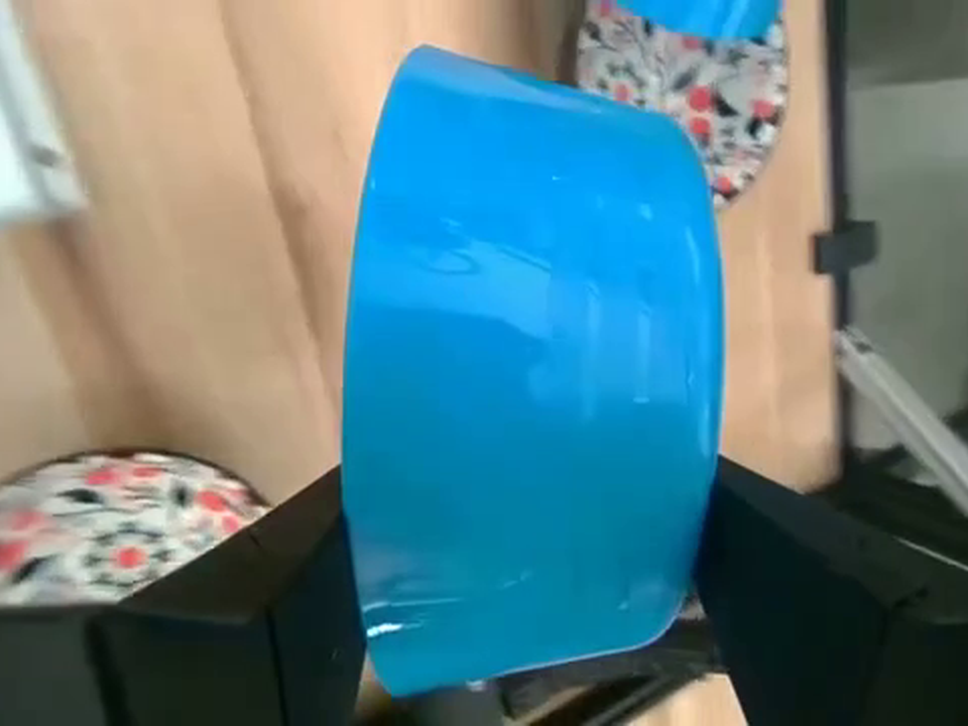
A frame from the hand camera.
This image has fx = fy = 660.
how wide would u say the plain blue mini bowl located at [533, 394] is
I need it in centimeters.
In reality, the plain blue mini bowl located at [533, 394] is 4.8 cm wide.
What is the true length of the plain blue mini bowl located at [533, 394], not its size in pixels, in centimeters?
Taking its longest dimension, the plain blue mini bowl located at [533, 394] measures about 8.4 cm.
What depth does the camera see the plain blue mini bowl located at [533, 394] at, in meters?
From the viewpoint of this photo, the plain blue mini bowl located at [533, 394] is 0.077 m away.
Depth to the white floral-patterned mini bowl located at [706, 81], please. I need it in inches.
Measured from the camera, the white floral-patterned mini bowl located at [706, 81] is 12.8 in away.
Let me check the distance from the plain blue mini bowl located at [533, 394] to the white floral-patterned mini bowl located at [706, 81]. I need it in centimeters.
The plain blue mini bowl located at [533, 394] and the white floral-patterned mini bowl located at [706, 81] sit about 30.7 cm from each other.
